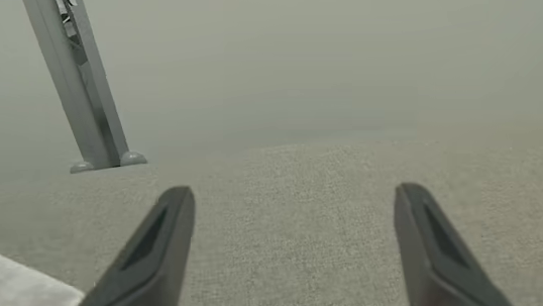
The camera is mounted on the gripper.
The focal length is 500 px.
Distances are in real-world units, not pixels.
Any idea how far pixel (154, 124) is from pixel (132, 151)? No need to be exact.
60 mm
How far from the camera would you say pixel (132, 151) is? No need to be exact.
774 mm
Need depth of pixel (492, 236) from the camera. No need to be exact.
310 mm
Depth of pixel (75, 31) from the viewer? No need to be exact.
687 mm
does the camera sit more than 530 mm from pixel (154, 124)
yes
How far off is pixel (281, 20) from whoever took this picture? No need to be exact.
675 mm
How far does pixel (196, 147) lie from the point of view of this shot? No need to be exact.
769 mm
